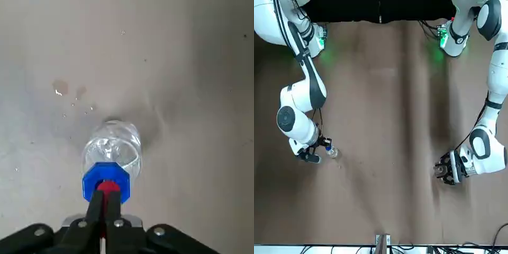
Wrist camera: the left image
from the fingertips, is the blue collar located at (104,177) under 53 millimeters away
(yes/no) Yes
